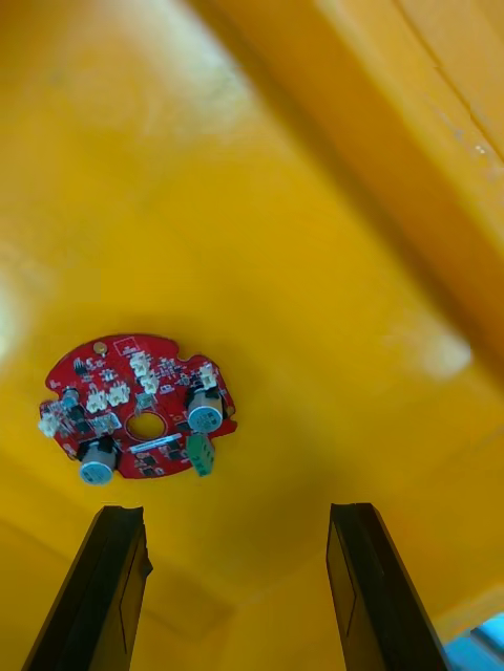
pixel 79,352 further than 300 mm from cam
(Y/N)
N
Range to pixel 449,604?
Depth: 188 mm.
Tell me how far into the scene pixel 323,249 sits, measured from the camera.
Looks like 188 mm.
State how much farther from the camera pixel 375,346 is than pixel 86,79.
Estimated 43 mm.
Pixel 259,73 — depth?
The camera is 163 mm from pixel 259,73.
Let me know whether pixel 168,456 is farther from the camera than 100 mm. (Y/N)
Y
